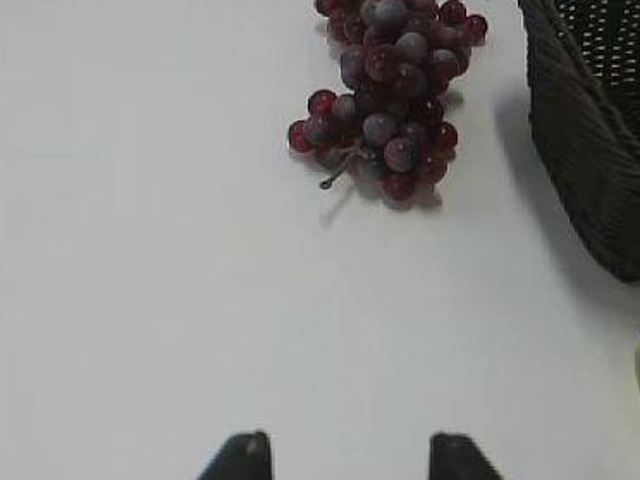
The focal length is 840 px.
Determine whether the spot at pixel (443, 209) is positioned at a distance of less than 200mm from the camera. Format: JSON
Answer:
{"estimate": false}
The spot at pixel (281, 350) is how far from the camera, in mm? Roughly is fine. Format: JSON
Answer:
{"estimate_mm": 370}
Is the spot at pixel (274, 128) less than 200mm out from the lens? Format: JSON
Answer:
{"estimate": false}
